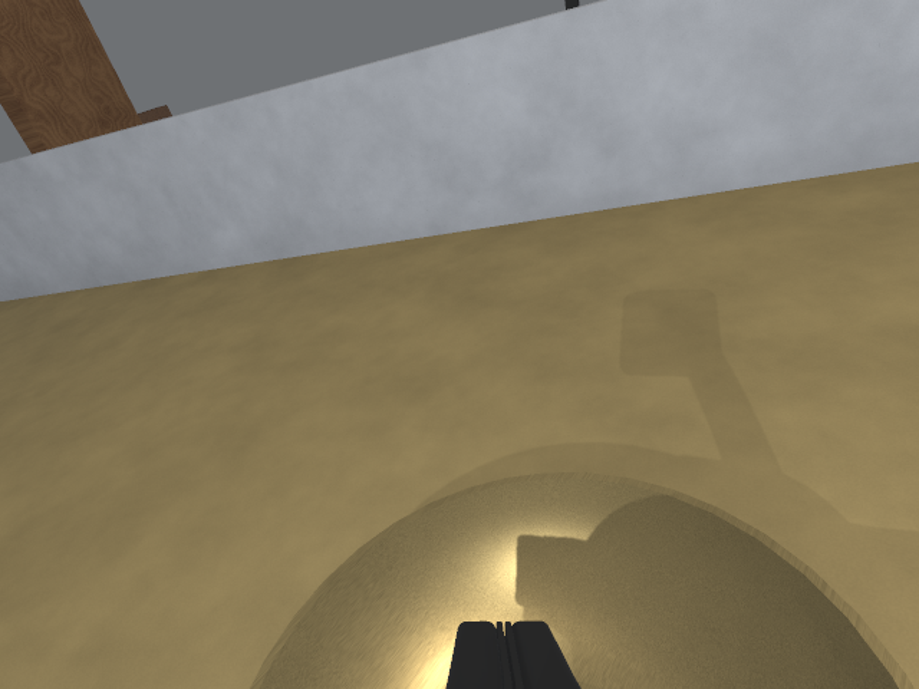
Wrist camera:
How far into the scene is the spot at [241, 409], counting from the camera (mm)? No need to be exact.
The depth is 387 mm.
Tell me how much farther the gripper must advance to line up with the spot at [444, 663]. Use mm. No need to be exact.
Still 61 mm.
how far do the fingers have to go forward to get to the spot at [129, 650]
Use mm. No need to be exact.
Something like 109 mm.
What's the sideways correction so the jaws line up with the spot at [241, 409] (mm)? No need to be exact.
159 mm to the left to line up with the spot at [241, 409].
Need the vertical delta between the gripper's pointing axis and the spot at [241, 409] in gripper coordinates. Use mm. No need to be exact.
34 mm up in the tool frame.
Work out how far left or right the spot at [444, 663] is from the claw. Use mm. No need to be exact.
That's 15 mm to the left.
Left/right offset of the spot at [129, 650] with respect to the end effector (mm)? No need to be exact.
About 150 mm to the left.
